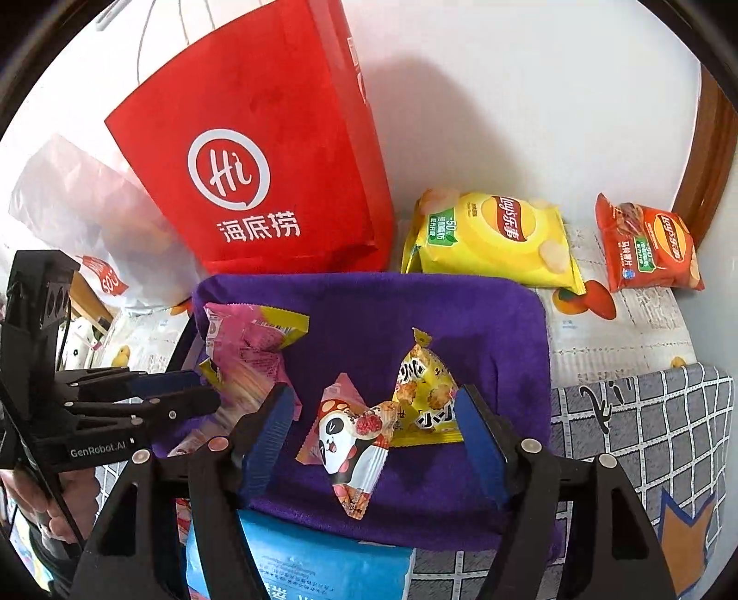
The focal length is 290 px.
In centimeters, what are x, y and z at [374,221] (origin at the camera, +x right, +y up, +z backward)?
(0.4, 6.7, -23.6)

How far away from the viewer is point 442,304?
243 mm

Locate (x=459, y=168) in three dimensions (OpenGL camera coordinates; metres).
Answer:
(0.106, 0.157, -0.301)

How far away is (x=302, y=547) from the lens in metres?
0.11

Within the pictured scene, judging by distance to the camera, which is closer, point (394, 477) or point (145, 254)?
point (394, 477)

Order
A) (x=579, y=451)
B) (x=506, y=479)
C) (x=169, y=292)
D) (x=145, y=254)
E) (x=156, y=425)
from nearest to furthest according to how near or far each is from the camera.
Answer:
(x=506, y=479) < (x=156, y=425) < (x=579, y=451) < (x=145, y=254) < (x=169, y=292)

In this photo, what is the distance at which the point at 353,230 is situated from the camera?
0.768 feet

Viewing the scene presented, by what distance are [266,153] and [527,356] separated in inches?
9.66

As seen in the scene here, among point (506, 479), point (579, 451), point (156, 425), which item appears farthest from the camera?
point (579, 451)

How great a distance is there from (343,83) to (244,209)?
141mm

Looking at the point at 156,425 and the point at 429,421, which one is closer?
the point at 156,425

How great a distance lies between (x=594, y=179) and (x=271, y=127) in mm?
372

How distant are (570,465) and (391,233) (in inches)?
11.00

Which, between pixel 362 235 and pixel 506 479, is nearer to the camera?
pixel 506 479

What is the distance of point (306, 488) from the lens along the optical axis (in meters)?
0.18

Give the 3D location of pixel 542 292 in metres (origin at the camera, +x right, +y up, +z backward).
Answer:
(0.175, 0.009, -0.251)

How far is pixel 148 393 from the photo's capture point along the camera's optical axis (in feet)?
0.51

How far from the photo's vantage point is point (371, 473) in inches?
5.37

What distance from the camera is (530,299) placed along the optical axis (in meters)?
0.21

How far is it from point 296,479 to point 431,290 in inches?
7.56

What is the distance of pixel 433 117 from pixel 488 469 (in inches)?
12.47

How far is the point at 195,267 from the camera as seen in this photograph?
33.0cm

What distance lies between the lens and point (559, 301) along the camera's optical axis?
24.2 cm
